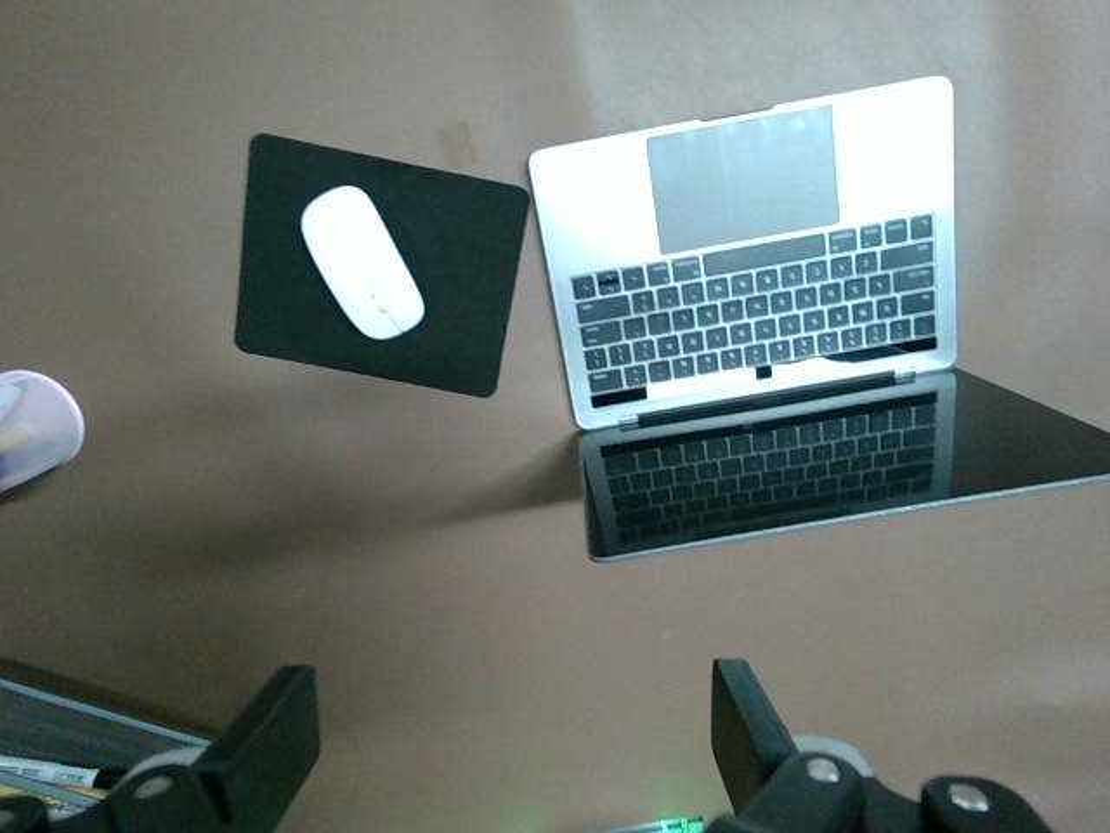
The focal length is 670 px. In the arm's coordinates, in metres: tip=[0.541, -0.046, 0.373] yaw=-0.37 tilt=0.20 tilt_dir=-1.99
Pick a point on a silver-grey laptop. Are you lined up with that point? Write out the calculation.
Silver-grey laptop: pixel (744, 157)
Where the gripper would land: (551, 367)
Error right in the picture: about 0.140 m
Error up in the picture: about 0.152 m
Picture right, in the arm's axes = (cos(yaw), sin(yaw)) = (cos(-0.37), sin(-0.37)) = (0.932, -0.362)
Picture up, in the arm's axes = (-sin(yaw), cos(yaw)) = (0.362, 0.932)
Move = error right * picture right + error up * picture up = 0.140 * (0.932, -0.362) + 0.152 * (0.362, 0.932) = (0.186, 0.091) m
Target = tip + move = (0.541, -0.046) + (0.186, 0.091) = (0.727, 0.045) m
Length of the move = sqrt(0.186^2 + 0.091^2) = 0.207 m
Lined up (within 0.02 m)? 0.207 >= 0.02, so no
